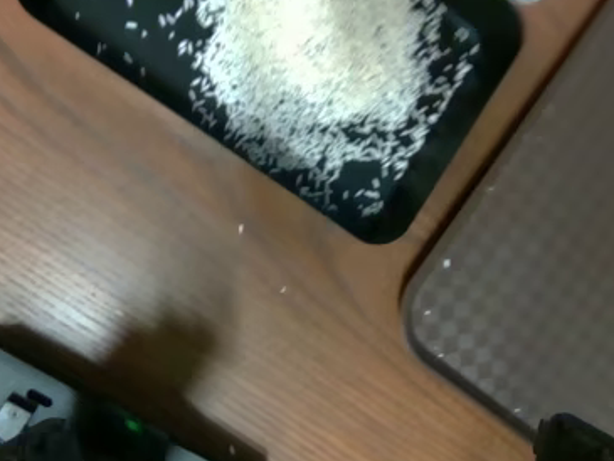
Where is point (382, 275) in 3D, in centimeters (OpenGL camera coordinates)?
(5.3, -3.2, -38.7)

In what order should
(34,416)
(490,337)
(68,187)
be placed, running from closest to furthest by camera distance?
(34,416), (68,187), (490,337)

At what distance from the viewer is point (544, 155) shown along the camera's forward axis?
409 millimetres

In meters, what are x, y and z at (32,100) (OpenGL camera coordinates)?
(-0.167, 0.079, -0.333)

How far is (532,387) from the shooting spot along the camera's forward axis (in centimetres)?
41.6

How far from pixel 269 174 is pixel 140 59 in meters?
0.108

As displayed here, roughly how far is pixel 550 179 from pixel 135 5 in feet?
1.030

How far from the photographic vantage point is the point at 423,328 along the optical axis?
0.395 m

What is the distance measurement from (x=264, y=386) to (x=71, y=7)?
0.270 m

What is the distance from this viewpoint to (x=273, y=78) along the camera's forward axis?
0.362 meters

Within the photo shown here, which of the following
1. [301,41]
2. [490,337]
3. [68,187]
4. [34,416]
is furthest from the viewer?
[490,337]

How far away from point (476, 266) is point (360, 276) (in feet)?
0.291

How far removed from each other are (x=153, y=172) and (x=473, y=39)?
0.241 meters

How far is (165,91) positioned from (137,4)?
0.056 metres

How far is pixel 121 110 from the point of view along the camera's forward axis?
1.130ft

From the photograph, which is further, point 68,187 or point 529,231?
point 529,231

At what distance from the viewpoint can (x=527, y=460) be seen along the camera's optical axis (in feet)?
1.372

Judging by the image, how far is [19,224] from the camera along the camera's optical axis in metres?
0.334

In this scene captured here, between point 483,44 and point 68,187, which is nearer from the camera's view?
point 68,187

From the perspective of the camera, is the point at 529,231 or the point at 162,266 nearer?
the point at 162,266

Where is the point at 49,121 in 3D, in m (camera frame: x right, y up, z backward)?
(-0.158, 0.066, -0.336)

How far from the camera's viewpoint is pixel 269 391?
0.371m

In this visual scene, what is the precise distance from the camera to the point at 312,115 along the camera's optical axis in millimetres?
369
